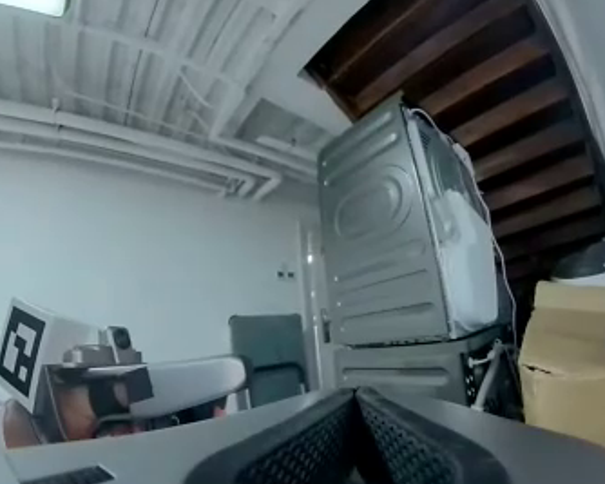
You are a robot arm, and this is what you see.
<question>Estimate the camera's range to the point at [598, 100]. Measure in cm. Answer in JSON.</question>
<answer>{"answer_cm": 87.5}</answer>
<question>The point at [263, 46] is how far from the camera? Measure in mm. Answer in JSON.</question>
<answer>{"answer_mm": 1299}</answer>
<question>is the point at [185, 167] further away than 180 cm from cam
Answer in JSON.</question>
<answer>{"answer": true}</answer>
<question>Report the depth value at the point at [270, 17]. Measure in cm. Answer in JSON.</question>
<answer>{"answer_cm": 132.9}</answer>
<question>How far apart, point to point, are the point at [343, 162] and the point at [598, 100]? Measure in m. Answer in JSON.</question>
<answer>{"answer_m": 1.553}</answer>
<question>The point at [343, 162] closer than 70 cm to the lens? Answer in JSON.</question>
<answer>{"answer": false}</answer>
